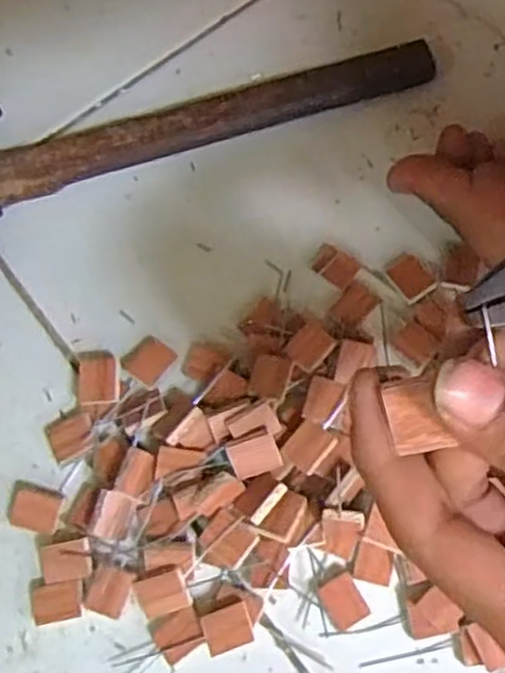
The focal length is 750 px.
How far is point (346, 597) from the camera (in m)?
0.365
